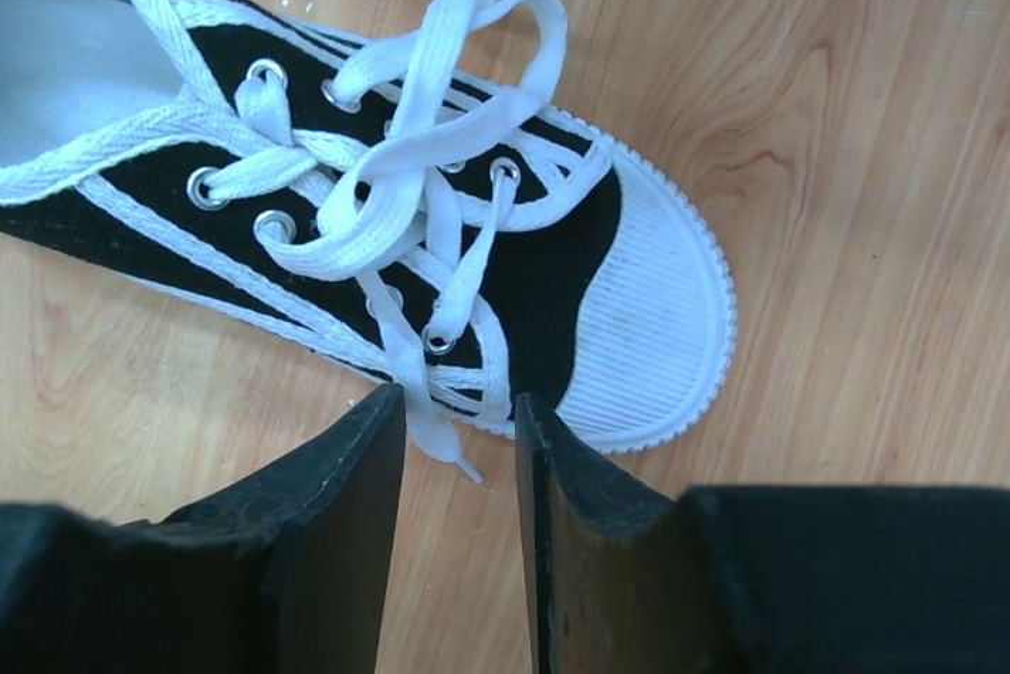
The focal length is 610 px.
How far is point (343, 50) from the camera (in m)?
0.14
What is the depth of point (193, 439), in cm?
19.5
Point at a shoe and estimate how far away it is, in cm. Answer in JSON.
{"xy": [365, 197], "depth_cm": 12.8}
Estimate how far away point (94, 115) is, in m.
0.15
